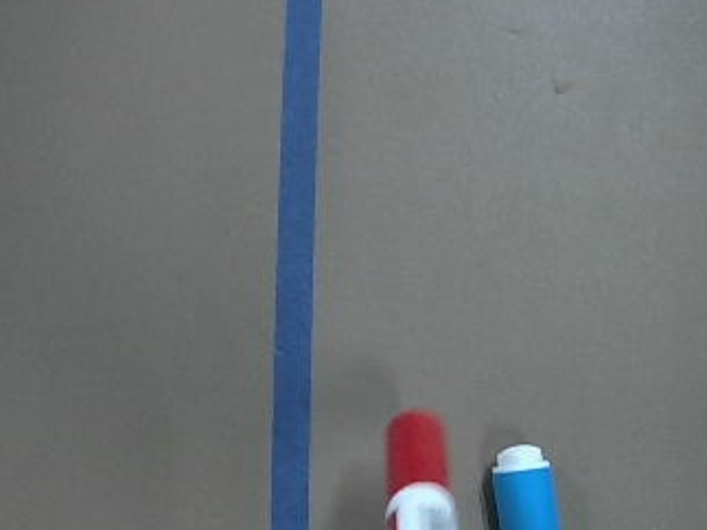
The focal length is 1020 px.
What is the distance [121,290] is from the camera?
0.273m

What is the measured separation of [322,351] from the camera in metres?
0.274

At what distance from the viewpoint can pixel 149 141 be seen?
283 mm

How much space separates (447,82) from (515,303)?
6.6cm

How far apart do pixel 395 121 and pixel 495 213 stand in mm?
38

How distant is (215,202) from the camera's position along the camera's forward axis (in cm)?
28.1

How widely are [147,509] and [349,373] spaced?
0.063 m

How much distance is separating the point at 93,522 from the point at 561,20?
0.192 m

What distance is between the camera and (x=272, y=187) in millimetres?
283

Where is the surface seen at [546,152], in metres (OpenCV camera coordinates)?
(0.055, -0.032, 0.291)

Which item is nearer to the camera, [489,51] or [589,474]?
[589,474]

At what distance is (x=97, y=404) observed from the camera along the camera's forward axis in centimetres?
26.6

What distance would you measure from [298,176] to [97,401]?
0.268ft

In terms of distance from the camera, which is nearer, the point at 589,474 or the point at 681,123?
the point at 589,474

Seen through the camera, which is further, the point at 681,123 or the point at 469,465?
the point at 681,123

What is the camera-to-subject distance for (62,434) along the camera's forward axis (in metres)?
0.264

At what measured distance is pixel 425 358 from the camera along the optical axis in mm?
276

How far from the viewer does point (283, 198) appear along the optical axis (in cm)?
28.3

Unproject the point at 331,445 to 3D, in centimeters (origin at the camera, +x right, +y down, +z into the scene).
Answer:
(-0.6, 4.8, 26.8)

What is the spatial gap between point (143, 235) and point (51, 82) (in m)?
0.050

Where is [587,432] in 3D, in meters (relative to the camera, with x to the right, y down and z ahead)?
(0.064, 0.046, 0.275)
